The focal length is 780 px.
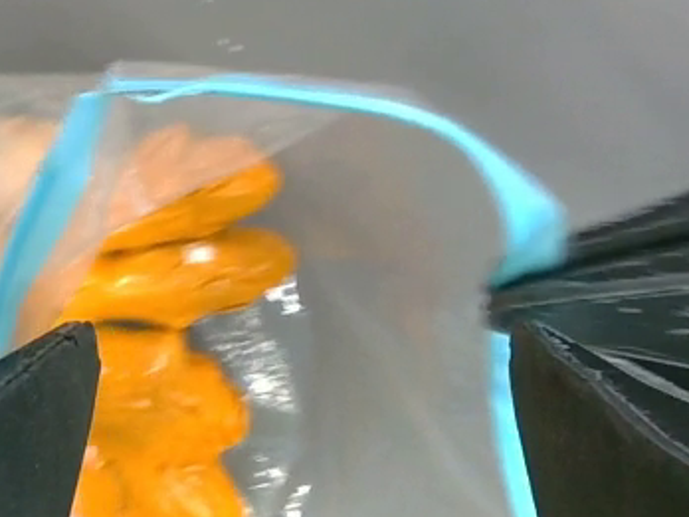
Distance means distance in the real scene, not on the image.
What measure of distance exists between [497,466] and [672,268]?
17.7 cm

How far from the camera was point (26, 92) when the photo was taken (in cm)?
23.5

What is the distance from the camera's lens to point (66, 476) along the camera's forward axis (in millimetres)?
128

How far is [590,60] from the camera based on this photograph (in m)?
0.330

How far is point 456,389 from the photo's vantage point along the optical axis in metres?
0.292

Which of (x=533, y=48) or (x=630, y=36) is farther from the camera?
(x=630, y=36)

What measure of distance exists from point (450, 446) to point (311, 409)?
57 mm

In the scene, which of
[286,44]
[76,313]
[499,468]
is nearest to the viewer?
[76,313]

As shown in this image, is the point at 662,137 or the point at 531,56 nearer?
the point at 531,56

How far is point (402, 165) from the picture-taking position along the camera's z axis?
28.9 cm

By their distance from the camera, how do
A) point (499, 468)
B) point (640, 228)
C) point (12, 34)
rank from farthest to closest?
point (499, 468)
point (12, 34)
point (640, 228)

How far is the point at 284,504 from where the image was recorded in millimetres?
262

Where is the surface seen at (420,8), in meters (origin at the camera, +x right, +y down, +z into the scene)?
(0.029, -0.096, 0.297)

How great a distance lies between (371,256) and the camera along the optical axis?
11.07 inches

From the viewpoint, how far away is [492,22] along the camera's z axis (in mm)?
310

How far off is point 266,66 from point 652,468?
0.692 feet

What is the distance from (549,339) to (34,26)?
19.0cm

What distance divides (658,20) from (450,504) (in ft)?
0.746

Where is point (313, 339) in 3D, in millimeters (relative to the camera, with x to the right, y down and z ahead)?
(-11, 28, 270)

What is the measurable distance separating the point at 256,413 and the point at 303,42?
13.1 cm

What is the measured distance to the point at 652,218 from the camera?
0.472 ft

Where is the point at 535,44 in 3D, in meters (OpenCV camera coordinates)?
(0.078, -0.087, 0.319)

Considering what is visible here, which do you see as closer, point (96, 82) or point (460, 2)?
point (96, 82)
